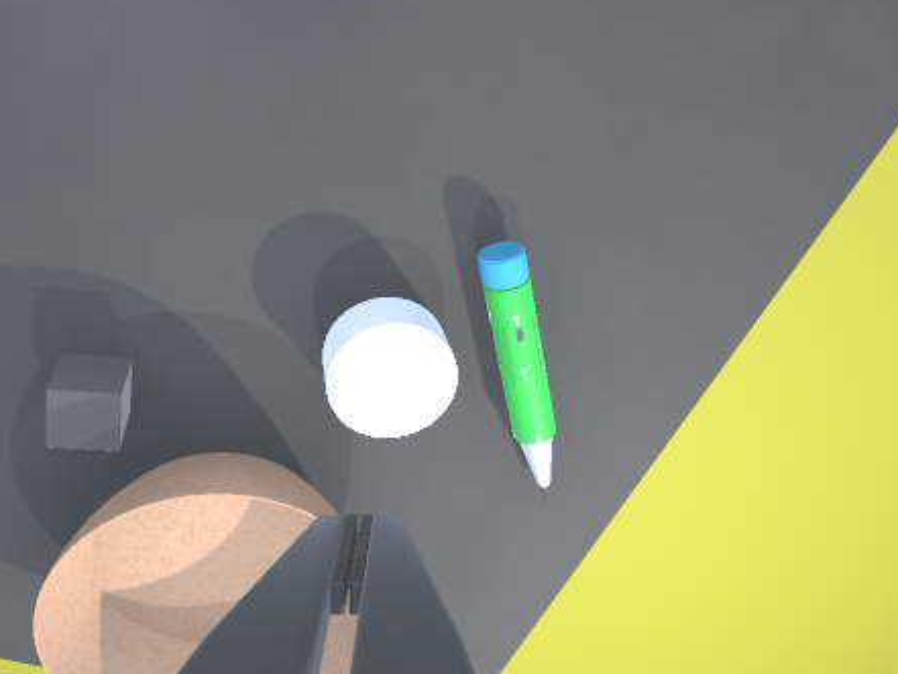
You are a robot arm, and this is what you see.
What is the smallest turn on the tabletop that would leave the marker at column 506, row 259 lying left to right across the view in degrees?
78 degrees.
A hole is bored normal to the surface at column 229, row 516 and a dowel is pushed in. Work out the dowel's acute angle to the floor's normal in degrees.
0 degrees.
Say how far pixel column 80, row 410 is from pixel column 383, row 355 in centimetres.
11.1 cm.
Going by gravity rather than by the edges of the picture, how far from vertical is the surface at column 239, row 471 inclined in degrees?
18 degrees.
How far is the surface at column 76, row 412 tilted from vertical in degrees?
90 degrees.
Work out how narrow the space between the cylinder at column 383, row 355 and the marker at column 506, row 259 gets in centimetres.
1.9 cm.
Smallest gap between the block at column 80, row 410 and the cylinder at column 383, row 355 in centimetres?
7.4 cm.
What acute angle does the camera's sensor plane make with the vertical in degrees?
60 degrees.
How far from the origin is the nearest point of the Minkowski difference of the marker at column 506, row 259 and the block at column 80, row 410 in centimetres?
14.0 cm.
